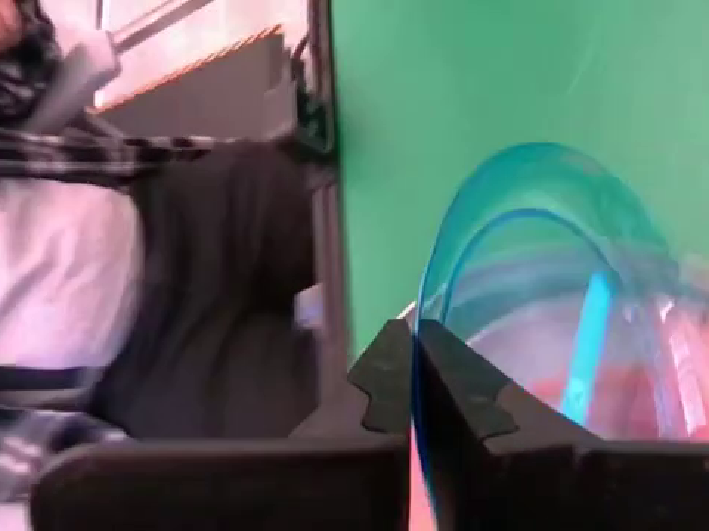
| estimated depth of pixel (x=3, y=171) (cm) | 52.1 |
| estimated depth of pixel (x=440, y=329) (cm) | 9.5 |
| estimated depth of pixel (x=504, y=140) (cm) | 29.2 |
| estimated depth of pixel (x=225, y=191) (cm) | 61.7 |
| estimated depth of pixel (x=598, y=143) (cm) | 26.4 |
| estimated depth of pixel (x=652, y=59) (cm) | 25.7 |
